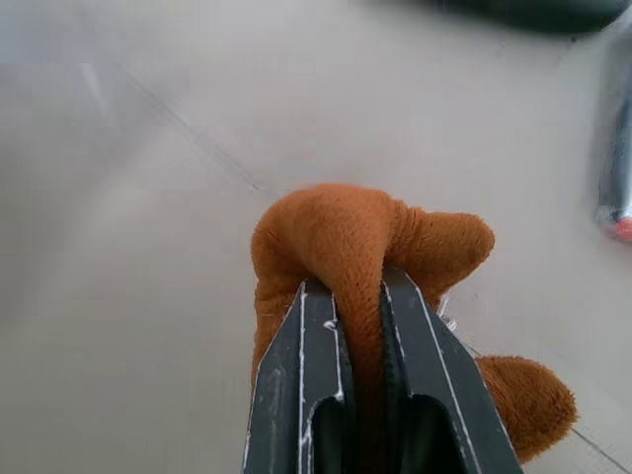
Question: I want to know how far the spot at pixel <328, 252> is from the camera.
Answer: approx. 7.8 cm

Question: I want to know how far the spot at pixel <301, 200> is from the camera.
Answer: approx. 9.2 cm

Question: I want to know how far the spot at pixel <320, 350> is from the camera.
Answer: approx. 6.2 cm

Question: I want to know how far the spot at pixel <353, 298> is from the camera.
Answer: approx. 7.1 cm

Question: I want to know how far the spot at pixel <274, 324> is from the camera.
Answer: approx. 9.5 cm

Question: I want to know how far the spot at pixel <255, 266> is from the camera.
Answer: approx. 10.6 cm

